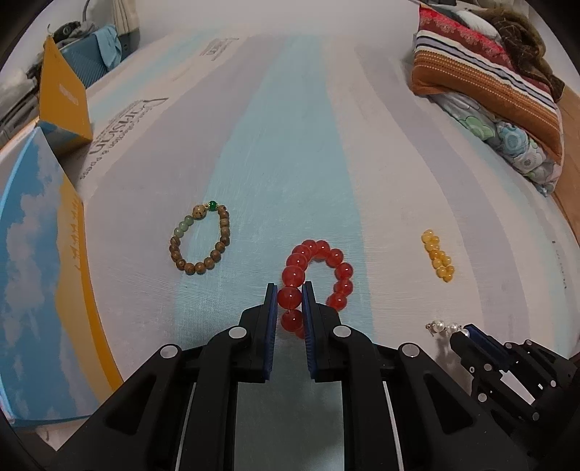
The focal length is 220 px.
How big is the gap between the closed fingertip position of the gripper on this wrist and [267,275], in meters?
0.04

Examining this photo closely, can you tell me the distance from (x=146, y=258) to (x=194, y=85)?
42.8cm

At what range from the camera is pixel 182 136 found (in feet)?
0.84

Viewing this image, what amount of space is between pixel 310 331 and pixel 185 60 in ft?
2.68

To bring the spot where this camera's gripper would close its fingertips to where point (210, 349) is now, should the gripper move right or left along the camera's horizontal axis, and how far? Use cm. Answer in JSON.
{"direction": "left", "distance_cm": 2.6}

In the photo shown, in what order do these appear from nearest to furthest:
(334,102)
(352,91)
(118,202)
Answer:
(118,202) < (334,102) < (352,91)

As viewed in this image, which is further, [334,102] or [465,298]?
[334,102]

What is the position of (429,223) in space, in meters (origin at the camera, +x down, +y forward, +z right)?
(-0.018, 0.218, 0.162)

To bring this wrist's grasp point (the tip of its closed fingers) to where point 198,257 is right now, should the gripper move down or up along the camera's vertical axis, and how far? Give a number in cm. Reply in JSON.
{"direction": "up", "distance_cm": 2.0}

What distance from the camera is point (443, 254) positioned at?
0.19 m

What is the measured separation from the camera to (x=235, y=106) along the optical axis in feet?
1.04

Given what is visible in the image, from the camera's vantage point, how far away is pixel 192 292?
151 millimetres

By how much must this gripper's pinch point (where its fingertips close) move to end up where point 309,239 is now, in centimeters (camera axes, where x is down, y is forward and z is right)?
(-3.4, 4.6, 1.7)

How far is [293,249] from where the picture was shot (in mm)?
180

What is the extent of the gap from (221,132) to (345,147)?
0.17m

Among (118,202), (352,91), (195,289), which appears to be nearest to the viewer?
(195,289)

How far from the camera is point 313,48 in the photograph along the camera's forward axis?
2.009ft

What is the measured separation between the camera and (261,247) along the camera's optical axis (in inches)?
7.01

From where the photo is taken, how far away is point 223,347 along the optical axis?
6.7cm

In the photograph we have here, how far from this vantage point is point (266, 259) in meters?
0.17

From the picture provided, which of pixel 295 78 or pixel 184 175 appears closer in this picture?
pixel 184 175

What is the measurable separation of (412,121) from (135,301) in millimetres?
569

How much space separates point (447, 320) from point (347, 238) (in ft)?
0.42

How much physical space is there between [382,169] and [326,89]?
0.29 m

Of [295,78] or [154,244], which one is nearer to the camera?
[154,244]

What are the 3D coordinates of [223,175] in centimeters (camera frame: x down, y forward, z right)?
(-6.5, 21.8, -6.7)

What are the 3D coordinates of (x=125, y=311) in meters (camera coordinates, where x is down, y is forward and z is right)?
(0.058, 0.134, -0.128)
